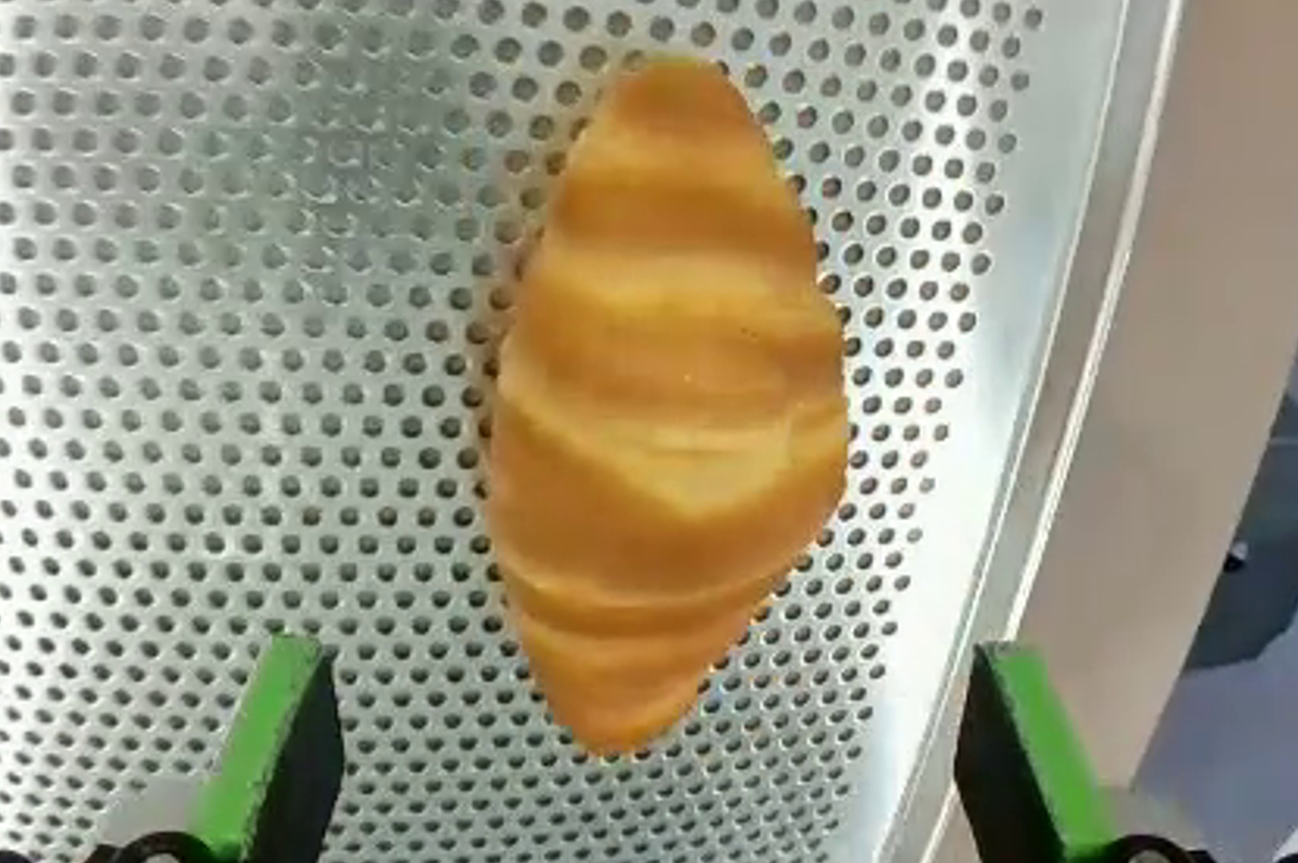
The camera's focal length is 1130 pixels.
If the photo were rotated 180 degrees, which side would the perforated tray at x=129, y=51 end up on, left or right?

Right.

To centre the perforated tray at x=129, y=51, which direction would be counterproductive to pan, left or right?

Right.

